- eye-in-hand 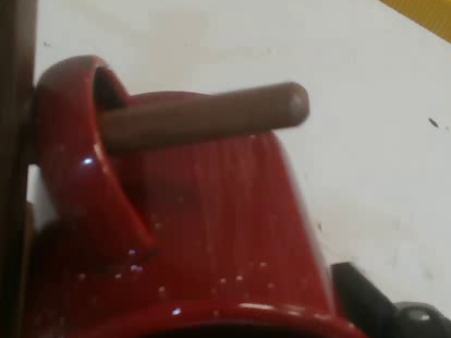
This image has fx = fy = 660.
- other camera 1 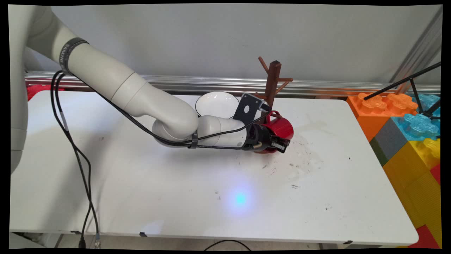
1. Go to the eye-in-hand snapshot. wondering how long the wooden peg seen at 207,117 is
4.4 centimeters.
